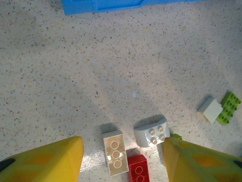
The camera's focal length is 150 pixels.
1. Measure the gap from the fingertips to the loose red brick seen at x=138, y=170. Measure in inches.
roughly 7.1 inches
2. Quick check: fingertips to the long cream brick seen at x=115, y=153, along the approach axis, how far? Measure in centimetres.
roughly 9.2 centimetres
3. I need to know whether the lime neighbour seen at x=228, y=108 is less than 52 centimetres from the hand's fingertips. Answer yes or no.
yes
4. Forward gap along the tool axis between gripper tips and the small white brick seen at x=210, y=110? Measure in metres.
roughly 0.167 metres
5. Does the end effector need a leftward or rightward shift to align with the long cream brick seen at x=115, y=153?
left
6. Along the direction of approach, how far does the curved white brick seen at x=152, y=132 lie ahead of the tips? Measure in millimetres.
roughly 119 millimetres
